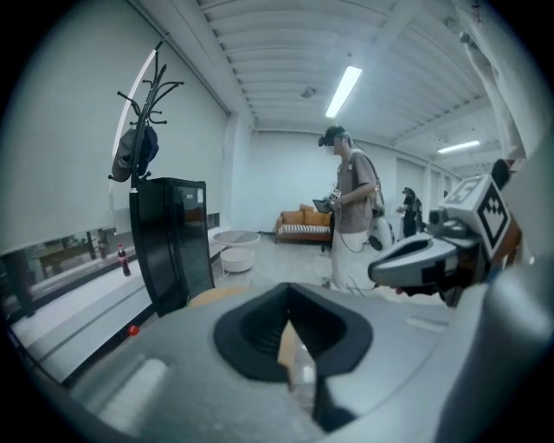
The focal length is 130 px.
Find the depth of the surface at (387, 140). Maybe 2.60 m.
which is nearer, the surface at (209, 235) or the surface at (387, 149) Pretty sure it's the surface at (209, 235).
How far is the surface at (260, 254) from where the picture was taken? That's 2.09 m.
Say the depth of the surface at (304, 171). I'd say 2.97 m.
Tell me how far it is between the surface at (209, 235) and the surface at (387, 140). About 4.65 m, straight-line.
